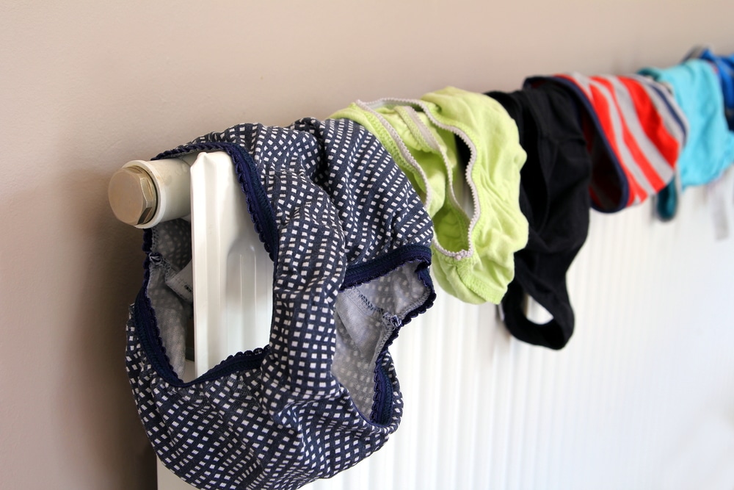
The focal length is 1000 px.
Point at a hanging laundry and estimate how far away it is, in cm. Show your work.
Pixel: (548, 209)
Endpoints: (546, 346), (550, 84)
Size in the image = sqrt((550 - 546)**2 + (346 - 84)**2) = 262 px
Physical size ~ 18.5 cm
Distance from the camera = focal length * physical size / size in the image = 1000 * 18.5 / 262 = 70.6 cm
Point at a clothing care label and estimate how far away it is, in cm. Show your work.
Pixel: (718, 207)
Endpoints: (715, 180), (721, 239)
Size in the image = sqrt((721 - 715)**2 + (239 - 180)**2) = 59 px
Physical size ~ 5.9 cm
Distance from the camera = focal length * physical size / size in the image = 1000 * 5.9 / 59 = 100.0 cm
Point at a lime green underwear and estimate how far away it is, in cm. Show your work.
Pixel: (458, 182)
Endpoints: (423, 97), (505, 291)
Size in the image = sqrt((505 - 423)**2 + (291 - 97)**2) = 211 px
Physical size ~ 13.1 cm
Distance from the camera = focal length * physical size / size in the image = 1000 * 13.1 / 211 = 62.1 cm
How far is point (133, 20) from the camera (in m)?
0.56
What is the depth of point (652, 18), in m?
0.94
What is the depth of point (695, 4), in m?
1.00
